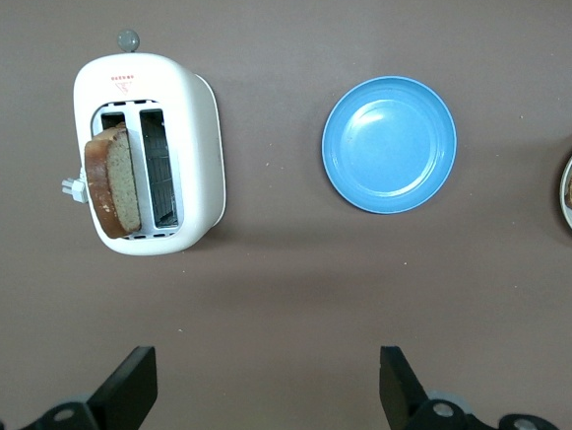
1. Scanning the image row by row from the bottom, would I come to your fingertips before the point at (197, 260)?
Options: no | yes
yes
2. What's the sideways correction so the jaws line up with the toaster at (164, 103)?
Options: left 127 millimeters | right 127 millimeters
left 127 millimeters
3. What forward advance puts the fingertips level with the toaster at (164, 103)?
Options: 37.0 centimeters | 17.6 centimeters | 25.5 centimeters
25.5 centimeters
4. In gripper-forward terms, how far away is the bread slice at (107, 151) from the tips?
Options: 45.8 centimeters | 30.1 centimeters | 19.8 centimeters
19.8 centimeters
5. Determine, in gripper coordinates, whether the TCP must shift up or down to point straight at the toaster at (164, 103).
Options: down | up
up
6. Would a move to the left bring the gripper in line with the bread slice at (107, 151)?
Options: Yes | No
Yes
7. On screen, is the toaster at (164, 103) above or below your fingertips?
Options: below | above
above
